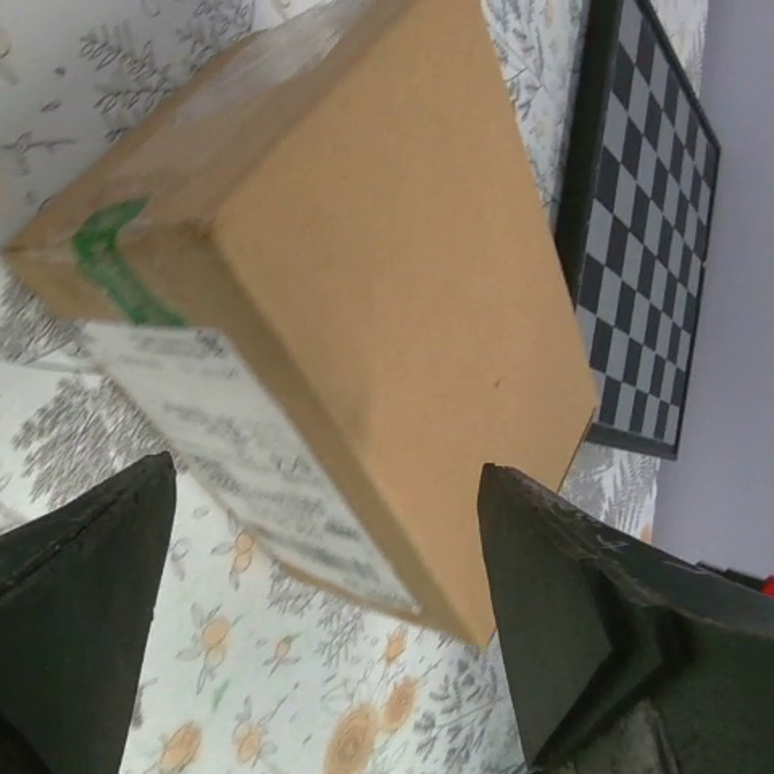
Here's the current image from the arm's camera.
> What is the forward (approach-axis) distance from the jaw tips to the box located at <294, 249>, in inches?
Roughly 1.4in.
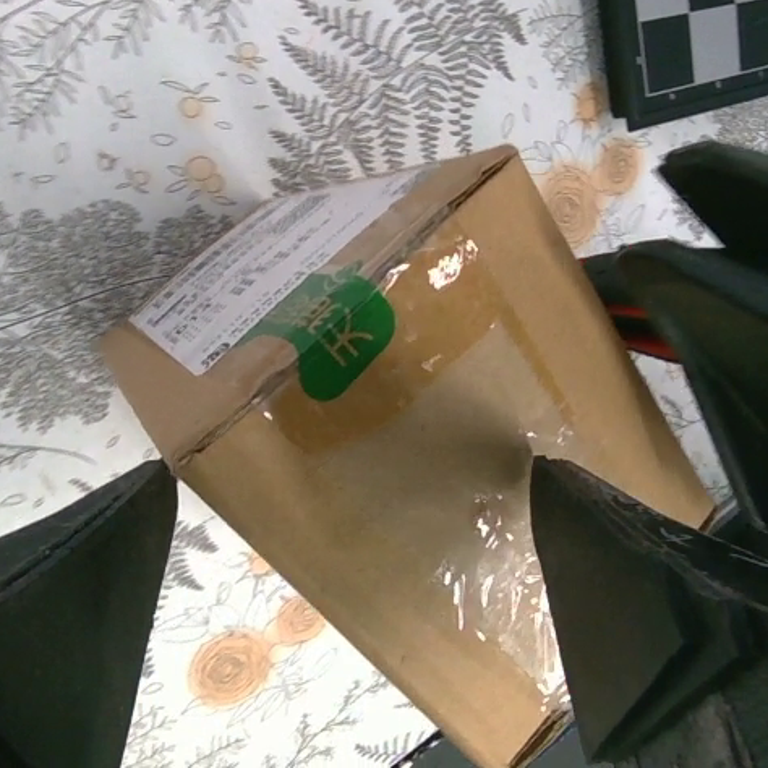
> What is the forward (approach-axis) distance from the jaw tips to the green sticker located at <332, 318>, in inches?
Roughly 0.5in.
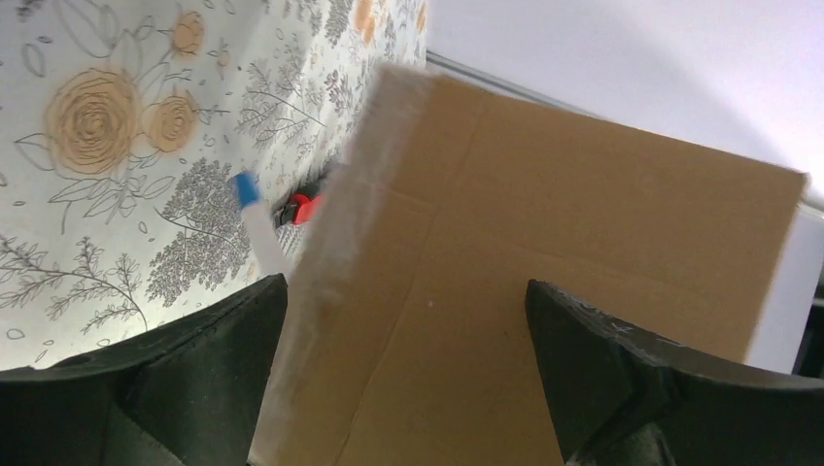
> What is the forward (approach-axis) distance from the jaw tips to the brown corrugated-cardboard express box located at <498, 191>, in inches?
Roughly 1.2in.
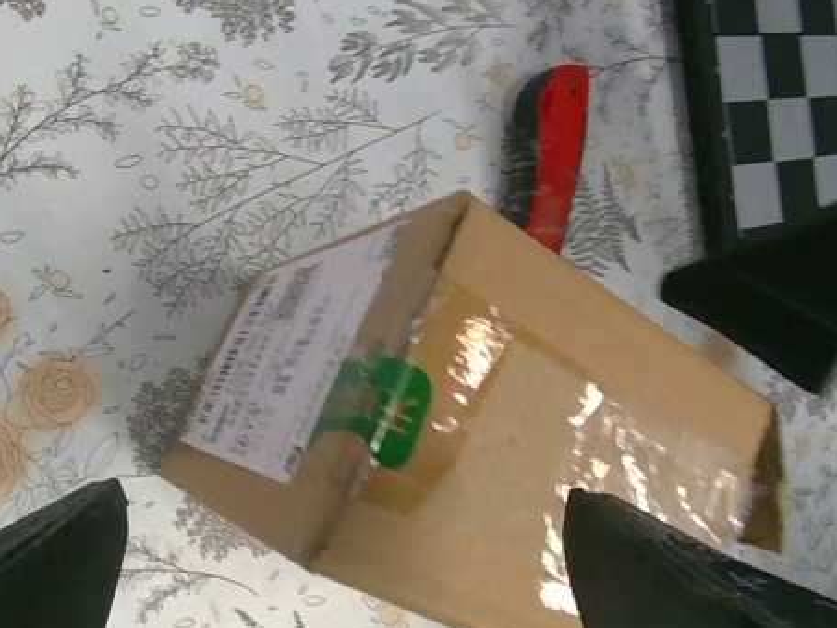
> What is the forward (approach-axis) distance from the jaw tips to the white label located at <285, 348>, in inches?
Roughly 3.6in.
